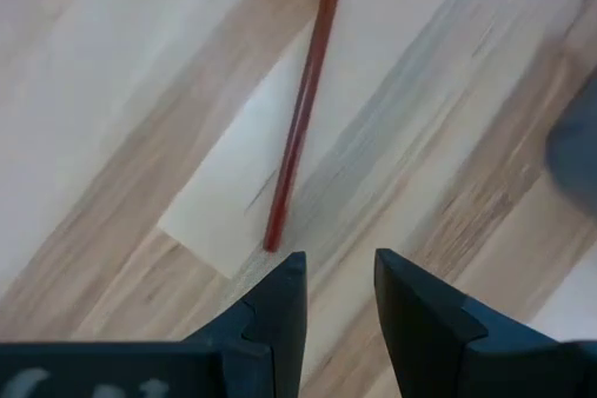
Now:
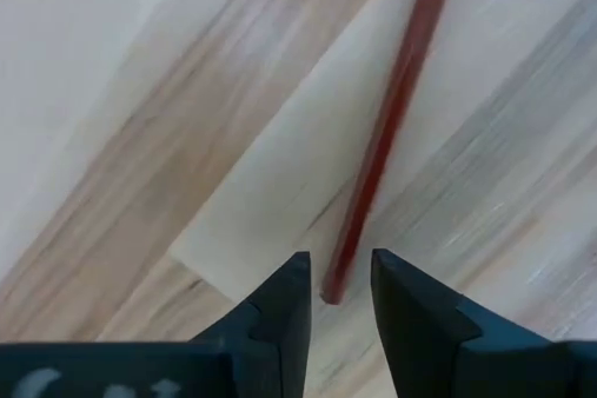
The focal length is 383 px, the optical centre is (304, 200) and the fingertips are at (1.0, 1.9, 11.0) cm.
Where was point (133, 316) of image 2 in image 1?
[129, 277]
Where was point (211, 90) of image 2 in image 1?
[186, 114]
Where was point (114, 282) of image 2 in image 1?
[117, 250]
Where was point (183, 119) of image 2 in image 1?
[167, 134]
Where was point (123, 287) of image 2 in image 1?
[123, 254]
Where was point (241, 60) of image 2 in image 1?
[206, 94]
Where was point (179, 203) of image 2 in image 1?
[163, 191]
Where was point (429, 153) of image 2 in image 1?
[324, 151]
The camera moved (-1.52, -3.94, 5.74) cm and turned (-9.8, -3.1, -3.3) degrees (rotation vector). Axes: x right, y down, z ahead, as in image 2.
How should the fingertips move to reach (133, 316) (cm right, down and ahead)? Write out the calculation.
In image 1: (129, 277)
Lens distortion: small
Corrected for the turn = (129, 277) rotated by (9.8, 3.1, 3.3) degrees = (154, 200)
Disparity in y = 200 − 316 = -116 px
Pixels from centre = 200 − 200 = 0 px
Depth = (focal length × move down − pixels from centre × move ahead) ÷ disparity = (383 × (-3.94) − 0 × 5.74) ÷ (-116) = (-1509.02 − 0) ÷ (-116) = -1509.02 ÷ (-116) = 13.0 cm
Right of the camera = (x − centre x) × depth ÷ focal length = (133 − 304) × 13.0 ÷ 383 = -5.8 cm
Down from the camera = (y − centre y) × depth ÷ focal length = (316 − 200) × 13.0 ÷ 383 = 3.9 cm
From the fingertips = (right, down, depth) − fingertips = (-5.8, 3.9, 13.0) − (1.0, 1.9, 11.0) = (-6.8, 2.0, 2.0) cm
Would the fingertips close on that exact spot? no
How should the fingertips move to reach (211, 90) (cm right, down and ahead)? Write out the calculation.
In image 1: (186, 114)
Lens distortion: small
Corrected for the turn = (186, 114) rotated by (9.8, 3.1, 3.3) degrees = (210, 37)
Disparity in y = 37 − 90 = -53 px
Pixels from centre = 37 − 200 = -163 px
Depth = (focal length × move down − pixels from centre × move ahead) ÷ disparity = (383 × (-3.94) − (-163) × 5.74) ÷ (-53) = (-1509.02 − (-935.62)) ÷ (-53) = -573.4 ÷ (-53) = 10.8 cm
Right of the camera = (x − centre x) × depth ÷ focal length = (211 − 304) × 10.8 ÷ 383 = -2.6 cm
Down from the camera = (y − centre y) × depth ÷ focal length = (90 − 200) × 10.8 ÷ 383 = -3.1 cm
From the fingertips = (right, down, depth) − fingertips = (-2.6, -3.1, 10.8) − (1.0, 1.9, 11.0) = (-3.6, -5.0, -0.2) cm
Would the fingertips close on that exact spot? no
